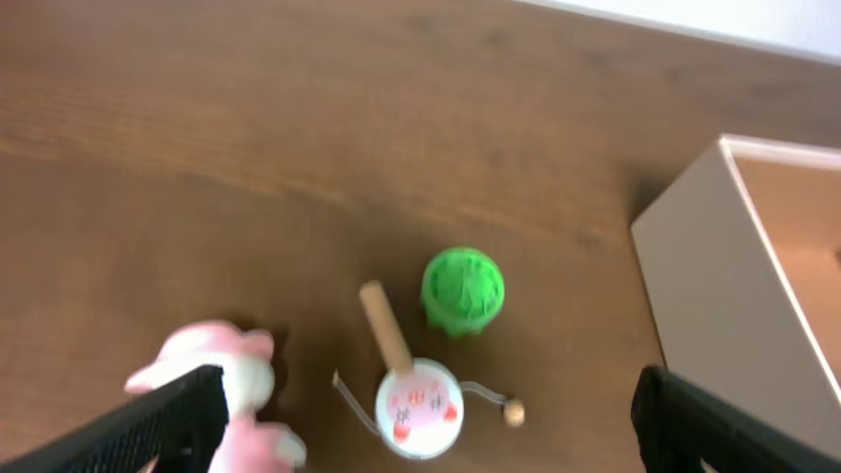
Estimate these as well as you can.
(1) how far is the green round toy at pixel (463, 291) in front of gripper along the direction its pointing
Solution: about 14.8 centimetres
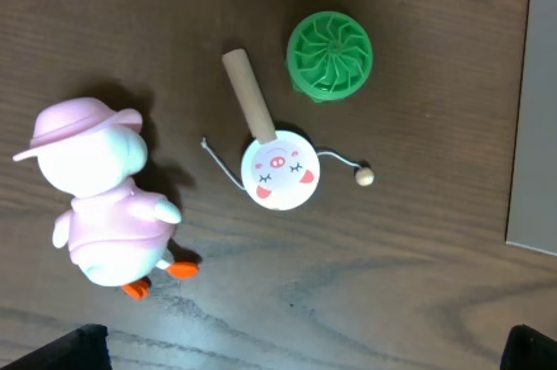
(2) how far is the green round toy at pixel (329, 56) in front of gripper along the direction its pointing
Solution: about 18.2 centimetres
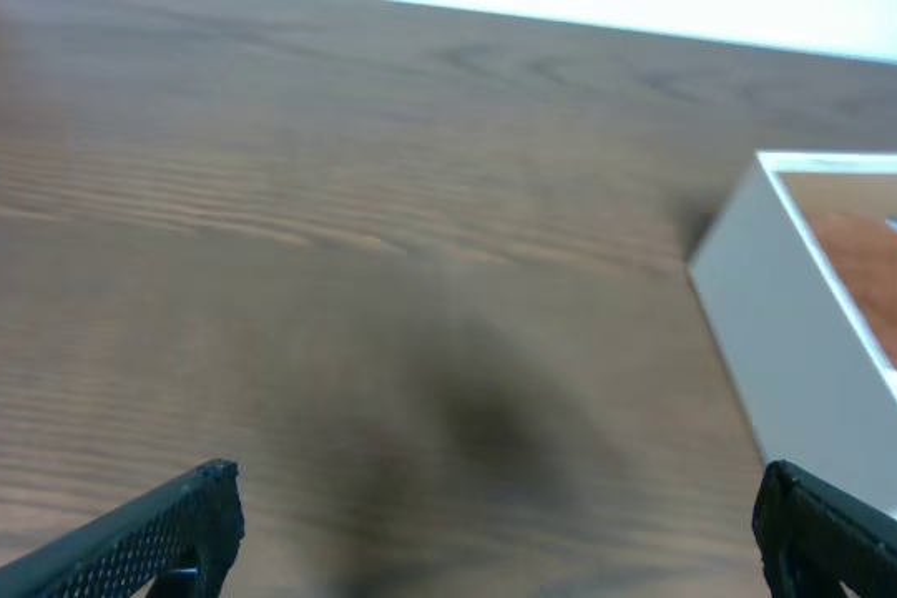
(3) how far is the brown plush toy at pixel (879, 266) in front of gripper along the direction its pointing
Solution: about 19.1 centimetres
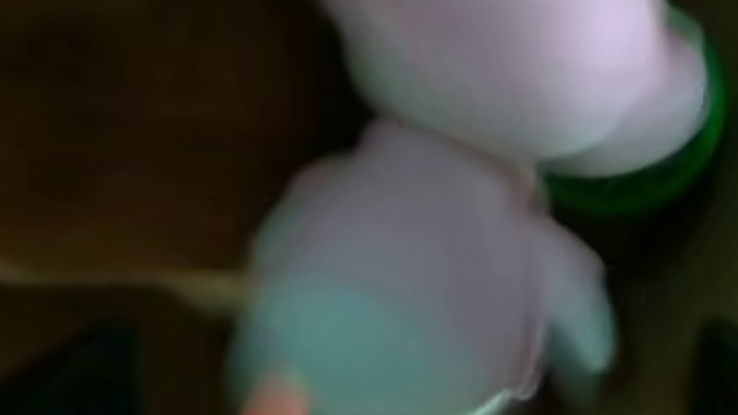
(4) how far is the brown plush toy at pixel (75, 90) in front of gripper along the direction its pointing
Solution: about 4.0 centimetres
